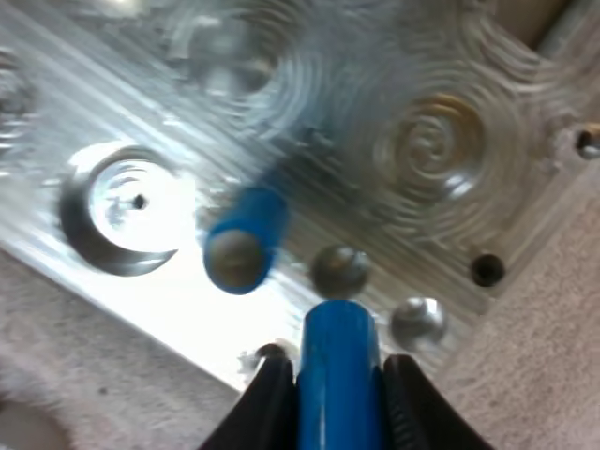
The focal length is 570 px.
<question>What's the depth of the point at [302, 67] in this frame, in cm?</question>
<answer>About 15.9cm.</answer>
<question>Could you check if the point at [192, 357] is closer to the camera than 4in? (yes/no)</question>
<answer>No.</answer>
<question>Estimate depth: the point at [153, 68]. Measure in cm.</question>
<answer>About 15.8cm.</answer>
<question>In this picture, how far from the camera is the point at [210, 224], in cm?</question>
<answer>About 16.8cm.</answer>
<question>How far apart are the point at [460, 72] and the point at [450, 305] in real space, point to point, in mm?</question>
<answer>About 69mm.</answer>
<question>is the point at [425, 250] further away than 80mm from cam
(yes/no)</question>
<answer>Yes.</answer>
